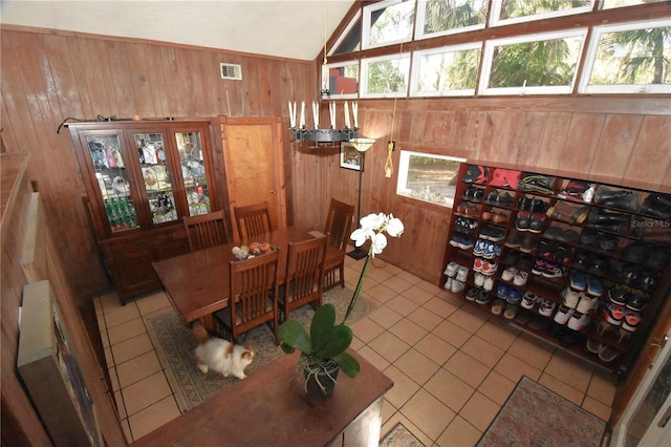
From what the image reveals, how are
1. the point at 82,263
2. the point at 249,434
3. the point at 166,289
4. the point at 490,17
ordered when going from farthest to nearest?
the point at 82,263
the point at 490,17
the point at 166,289
the point at 249,434

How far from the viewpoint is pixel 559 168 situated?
2.60 metres

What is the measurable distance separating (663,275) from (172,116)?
4660 millimetres

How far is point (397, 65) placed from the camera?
362 centimetres

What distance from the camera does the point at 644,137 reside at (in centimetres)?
220

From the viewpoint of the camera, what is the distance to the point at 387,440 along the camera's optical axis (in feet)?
6.65

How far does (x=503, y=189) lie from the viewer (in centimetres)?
281

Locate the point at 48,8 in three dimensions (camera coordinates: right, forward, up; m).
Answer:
(-2.41, 2.51, 1.80)

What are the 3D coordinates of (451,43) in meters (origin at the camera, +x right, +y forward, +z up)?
(1.19, 3.06, 1.85)

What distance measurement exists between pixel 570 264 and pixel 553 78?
1611 mm

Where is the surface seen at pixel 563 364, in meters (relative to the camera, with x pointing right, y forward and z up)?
(2.02, 2.64, -1.25)

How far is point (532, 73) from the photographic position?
2.69m

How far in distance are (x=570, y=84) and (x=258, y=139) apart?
3.52 m

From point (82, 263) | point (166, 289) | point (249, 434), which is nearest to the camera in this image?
point (249, 434)

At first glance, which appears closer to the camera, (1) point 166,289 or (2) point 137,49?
(1) point 166,289

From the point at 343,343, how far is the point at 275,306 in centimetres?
155

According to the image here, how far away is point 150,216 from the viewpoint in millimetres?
3281

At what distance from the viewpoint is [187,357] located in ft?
8.59

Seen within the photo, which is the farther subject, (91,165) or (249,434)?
(91,165)

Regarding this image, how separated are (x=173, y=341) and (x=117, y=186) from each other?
1699 millimetres

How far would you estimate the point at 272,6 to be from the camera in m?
3.24

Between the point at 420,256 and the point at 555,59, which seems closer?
the point at 555,59

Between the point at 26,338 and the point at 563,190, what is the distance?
320cm
